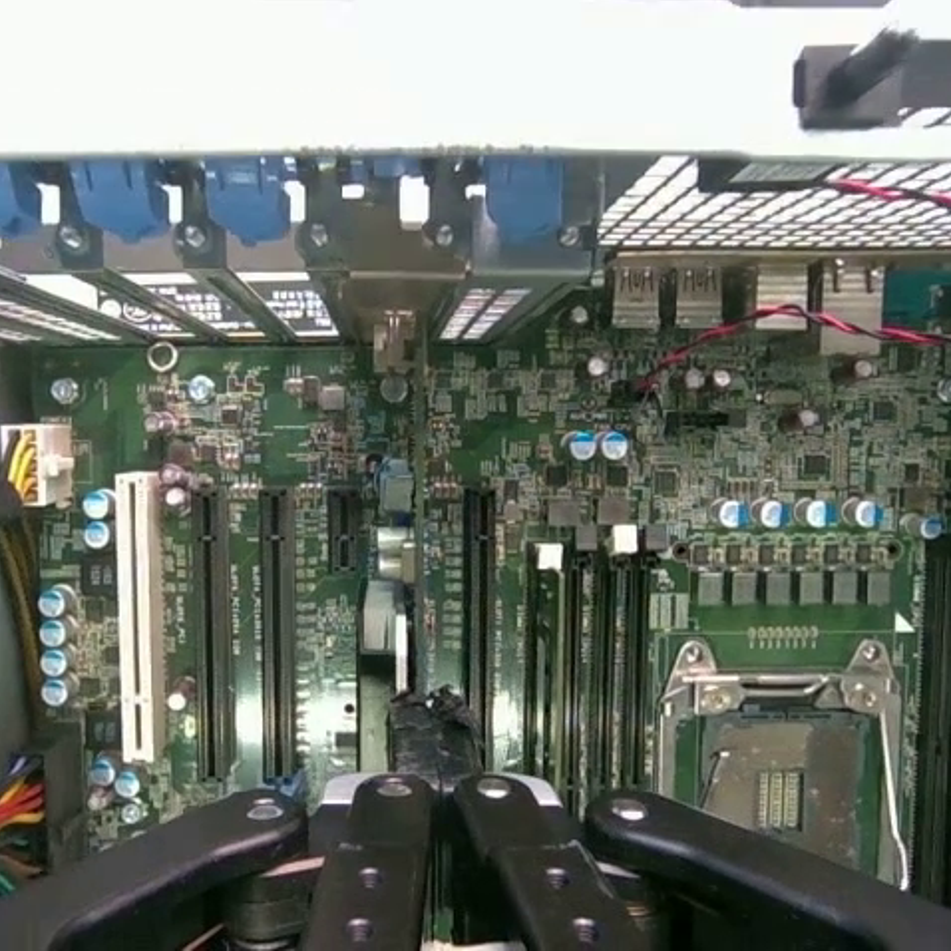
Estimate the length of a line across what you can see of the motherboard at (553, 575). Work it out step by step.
Physical span ≈ 27.4 cm
Endpoints: (41, 552), (926, 592)
Span in pixels = √((926 - 41)² + (592 - 552)²) = 886 px
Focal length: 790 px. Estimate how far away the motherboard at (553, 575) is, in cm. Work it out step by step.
Depth = focal length · physical span / span in pixels = 790 · 27.4 / 886 = 24.4 cm
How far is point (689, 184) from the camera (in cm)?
14.8
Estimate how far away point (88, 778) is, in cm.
23.9
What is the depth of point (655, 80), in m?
0.087
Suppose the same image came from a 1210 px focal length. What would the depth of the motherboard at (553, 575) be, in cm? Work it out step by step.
Depth = focal length · physical span / span in pixels = 1210 · 27.4 / 886 = 37.4 cm
